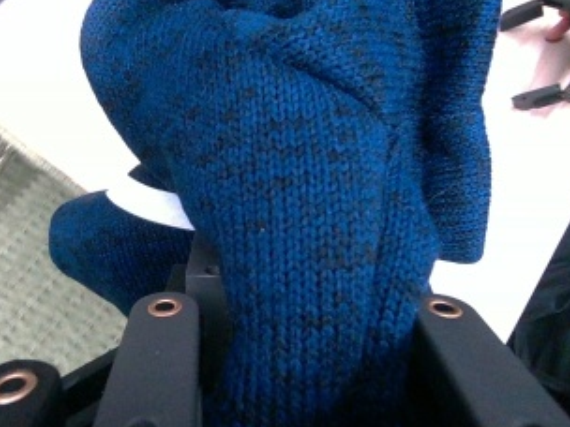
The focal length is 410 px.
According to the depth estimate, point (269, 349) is 7.1 centimetres from the camera.
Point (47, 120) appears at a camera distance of 37.4 centimetres.
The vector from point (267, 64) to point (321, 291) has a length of 4.5 centimetres.
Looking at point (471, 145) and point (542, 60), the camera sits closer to point (471, 145).
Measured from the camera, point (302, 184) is 7.4 centimetres away.
